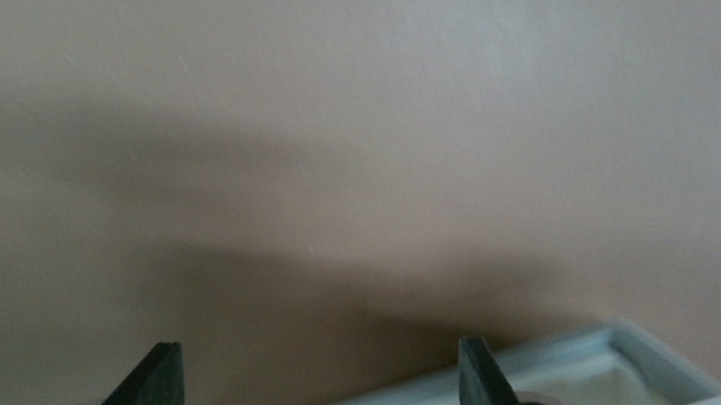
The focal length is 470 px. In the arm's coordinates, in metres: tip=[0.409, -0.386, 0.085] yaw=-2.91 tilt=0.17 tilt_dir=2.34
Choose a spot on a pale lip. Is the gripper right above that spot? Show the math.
Pale lip: at (530, 376)
Spot straight below the gripper: (318, 250)
Offset right in the image ≈ 0.110 m
Offset up in the image ≈ -0.067 m
Image right, in the arm's axes = (cos(yaw), sin(yaw)) = (cos(-2.91), sin(-2.91)) = (-0.973, -0.230)
Image up, in the arm's axes = (-sin(yaw), cos(yaw)) = (0.230, -0.973)
Move = offset right · image right + offset up · image up = 0.110 · (-0.973, -0.230) + (-0.067) · (0.230, -0.973) = (-0.122, 0.040) m
New position = tip + move = (0.409, -0.386) + (-0.122, 0.040) = (0.287, -0.346) m
Length of the move = √((-0.122)² + 0.040²) = 0.128 m
Lined up (within 0.02 m)? 0.128 ≥ 0.02, so no
